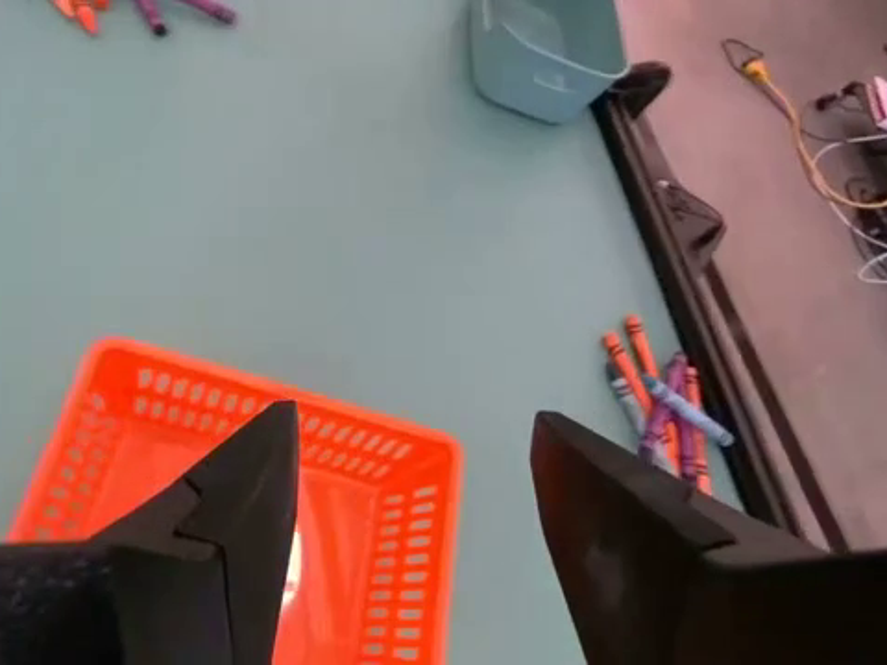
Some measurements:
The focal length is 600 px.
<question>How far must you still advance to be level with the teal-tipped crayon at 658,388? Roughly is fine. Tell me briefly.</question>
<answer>Roughly 23 centimetres ahead of the tips.</answer>
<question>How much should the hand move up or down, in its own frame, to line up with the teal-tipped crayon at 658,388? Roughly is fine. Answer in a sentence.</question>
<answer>Move the gripper 10 centimetres down.</answer>
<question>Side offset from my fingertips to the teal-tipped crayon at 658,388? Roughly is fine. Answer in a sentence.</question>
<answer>I'd say 17 centimetres right.</answer>
